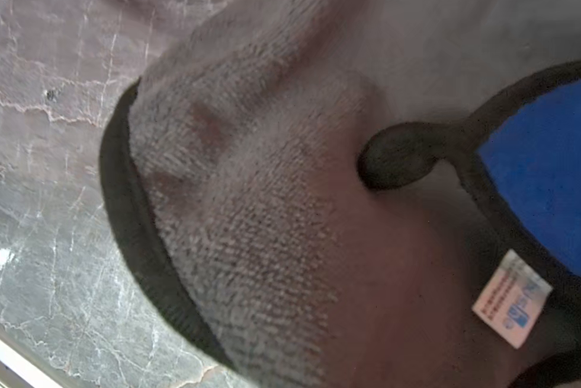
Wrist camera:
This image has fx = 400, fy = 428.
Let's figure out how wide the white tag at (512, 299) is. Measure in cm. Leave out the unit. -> 2.6
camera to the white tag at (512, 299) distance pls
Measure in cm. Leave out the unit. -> 17.3
